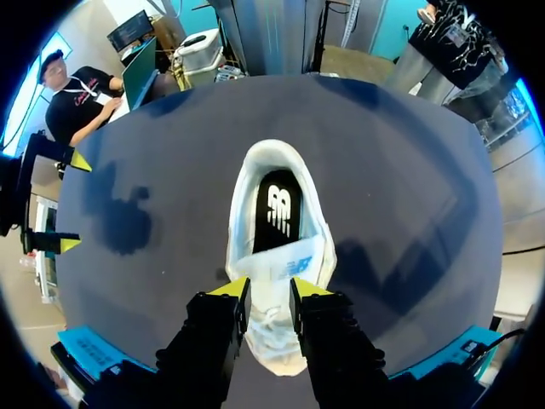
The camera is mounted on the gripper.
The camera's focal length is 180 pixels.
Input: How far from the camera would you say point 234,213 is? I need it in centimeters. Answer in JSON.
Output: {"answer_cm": 17.5}
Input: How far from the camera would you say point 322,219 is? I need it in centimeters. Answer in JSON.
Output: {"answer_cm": 16.2}
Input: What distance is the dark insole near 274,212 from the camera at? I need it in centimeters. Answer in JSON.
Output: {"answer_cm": 21.5}
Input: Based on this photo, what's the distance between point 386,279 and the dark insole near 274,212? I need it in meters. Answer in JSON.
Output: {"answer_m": 0.204}
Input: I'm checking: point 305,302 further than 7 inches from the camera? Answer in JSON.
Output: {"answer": false}
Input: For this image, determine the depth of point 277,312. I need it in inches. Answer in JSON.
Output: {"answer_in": 5.2}
